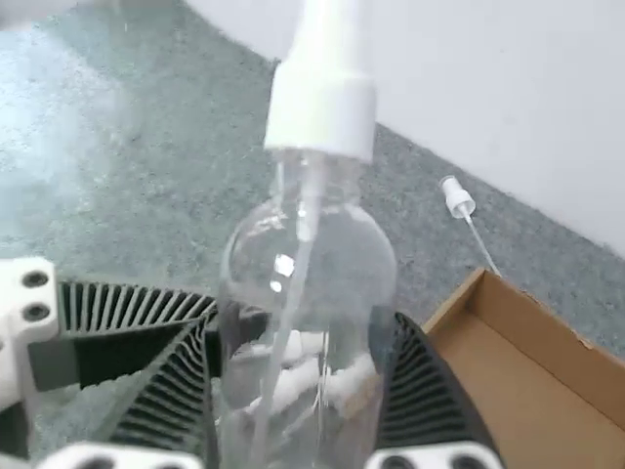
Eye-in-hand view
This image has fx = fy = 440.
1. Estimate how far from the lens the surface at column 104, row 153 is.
42.3 centimeters
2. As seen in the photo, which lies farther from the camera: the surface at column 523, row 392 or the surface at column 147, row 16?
the surface at column 147, row 16
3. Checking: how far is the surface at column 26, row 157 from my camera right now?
40.8 centimeters
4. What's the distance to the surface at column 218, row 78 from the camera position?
53.2 centimeters
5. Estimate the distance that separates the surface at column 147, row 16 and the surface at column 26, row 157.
27.8 centimeters
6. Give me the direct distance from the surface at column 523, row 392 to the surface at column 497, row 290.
7.8 centimeters
